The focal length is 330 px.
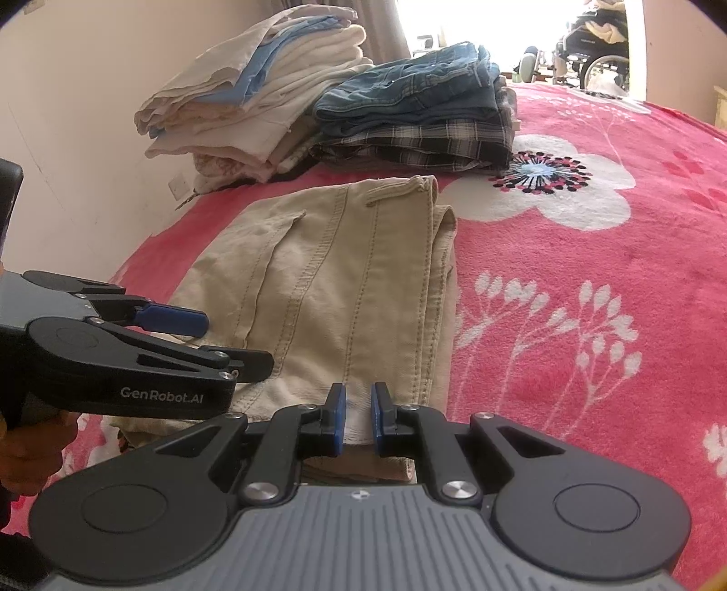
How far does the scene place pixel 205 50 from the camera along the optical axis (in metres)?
1.055

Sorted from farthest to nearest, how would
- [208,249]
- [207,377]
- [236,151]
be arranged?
[236,151] > [208,249] > [207,377]

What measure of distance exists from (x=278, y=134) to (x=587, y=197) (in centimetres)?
36.8

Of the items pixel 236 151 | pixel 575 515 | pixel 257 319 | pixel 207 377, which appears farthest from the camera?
pixel 236 151

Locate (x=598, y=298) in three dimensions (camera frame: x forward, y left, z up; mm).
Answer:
(187, -159, 9)

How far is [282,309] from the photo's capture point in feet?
0.702

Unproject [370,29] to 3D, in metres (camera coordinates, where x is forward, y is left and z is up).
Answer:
(1.201, -0.046, 1.349)

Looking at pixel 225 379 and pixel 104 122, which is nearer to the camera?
pixel 225 379

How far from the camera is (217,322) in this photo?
22.7 centimetres

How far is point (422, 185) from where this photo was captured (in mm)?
212

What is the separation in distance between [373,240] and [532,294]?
0.113m

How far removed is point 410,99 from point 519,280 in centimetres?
24.5

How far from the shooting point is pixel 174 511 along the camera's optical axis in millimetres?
46

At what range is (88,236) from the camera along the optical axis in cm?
86.7

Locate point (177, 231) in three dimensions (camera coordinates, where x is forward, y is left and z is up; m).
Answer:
(0.424, 0.262, 0.115)

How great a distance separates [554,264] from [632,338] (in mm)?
81

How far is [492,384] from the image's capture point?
172 mm

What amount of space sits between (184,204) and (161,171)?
0.840m

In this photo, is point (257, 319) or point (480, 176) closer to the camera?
point (257, 319)

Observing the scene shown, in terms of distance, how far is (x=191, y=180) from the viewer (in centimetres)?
121.5

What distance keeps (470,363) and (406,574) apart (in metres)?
0.157

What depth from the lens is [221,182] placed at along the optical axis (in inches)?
18.45
